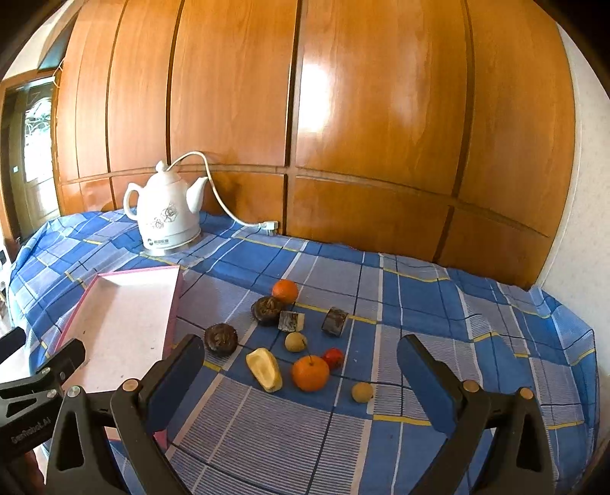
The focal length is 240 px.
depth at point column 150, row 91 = 0.456 meters
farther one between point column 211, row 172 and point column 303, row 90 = Point column 211, row 172
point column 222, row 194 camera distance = 0.582 meters
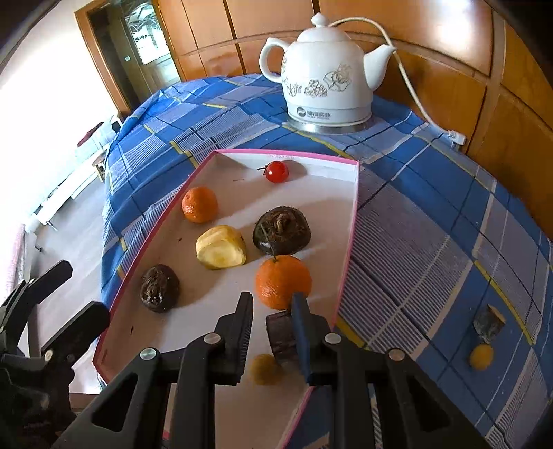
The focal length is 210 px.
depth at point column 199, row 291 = 0.185 meters
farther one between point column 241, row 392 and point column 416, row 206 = Point column 416, row 206
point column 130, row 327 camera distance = 0.173 meters
